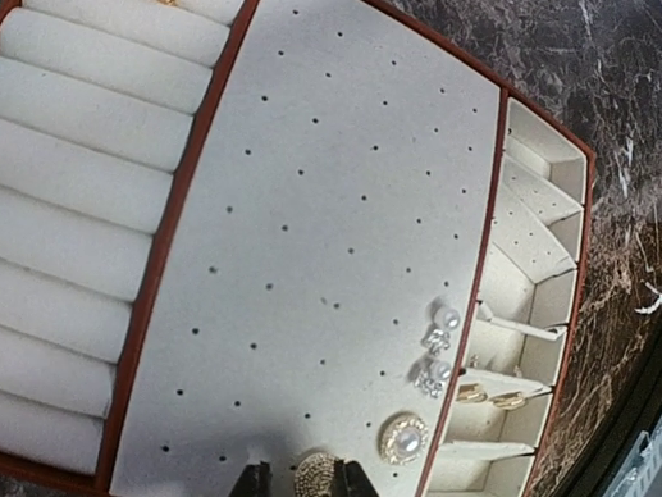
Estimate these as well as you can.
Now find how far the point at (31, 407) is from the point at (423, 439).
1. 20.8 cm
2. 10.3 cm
2. 10.3 cm
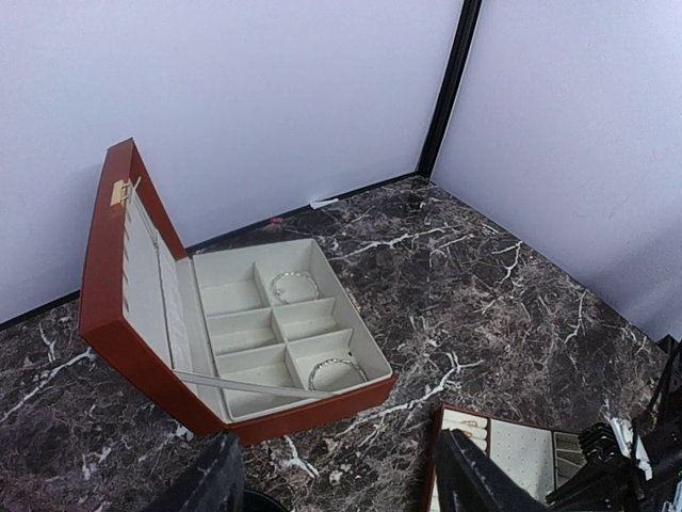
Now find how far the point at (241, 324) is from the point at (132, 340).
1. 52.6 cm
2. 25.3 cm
2. 25.3 cm
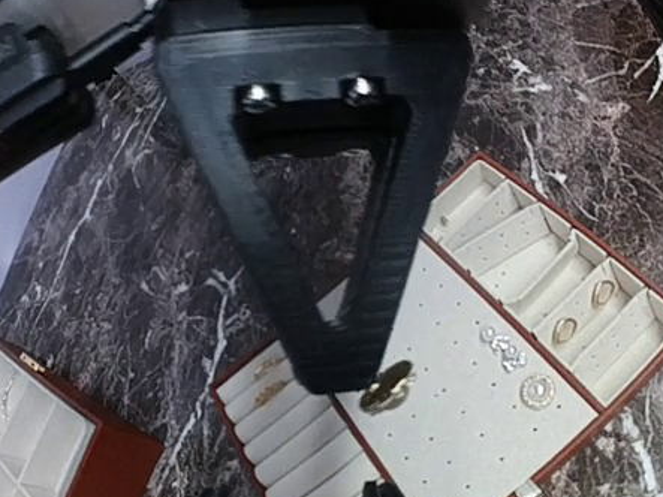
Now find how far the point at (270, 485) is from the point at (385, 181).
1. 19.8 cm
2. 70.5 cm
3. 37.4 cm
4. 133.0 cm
1. 19.8 cm
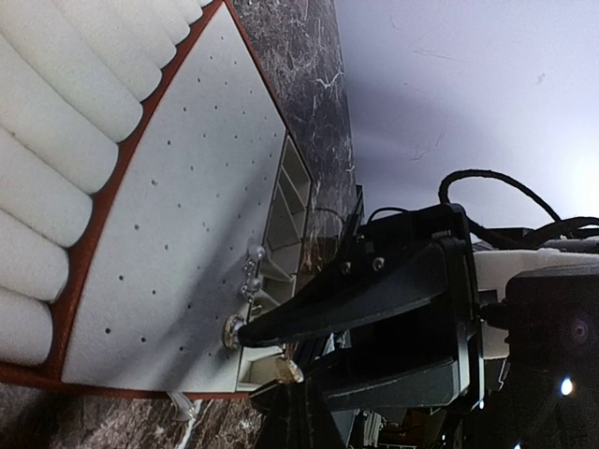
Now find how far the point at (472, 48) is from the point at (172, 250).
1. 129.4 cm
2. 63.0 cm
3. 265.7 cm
2. 63.0 cm
